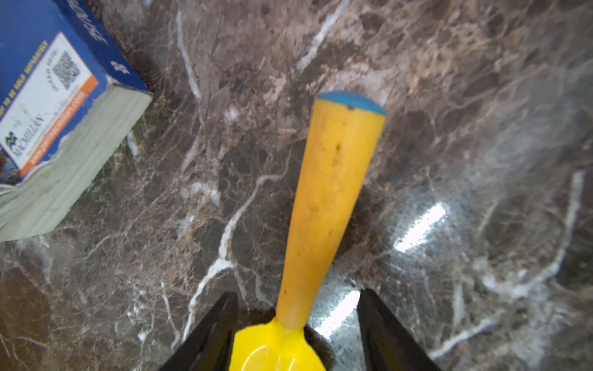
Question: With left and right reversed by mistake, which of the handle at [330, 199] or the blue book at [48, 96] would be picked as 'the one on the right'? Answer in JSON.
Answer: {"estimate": "the blue book"}

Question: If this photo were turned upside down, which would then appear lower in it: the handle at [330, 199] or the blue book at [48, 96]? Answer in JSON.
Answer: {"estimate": "the blue book"}

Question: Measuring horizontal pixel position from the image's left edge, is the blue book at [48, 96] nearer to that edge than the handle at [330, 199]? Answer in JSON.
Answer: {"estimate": "yes"}

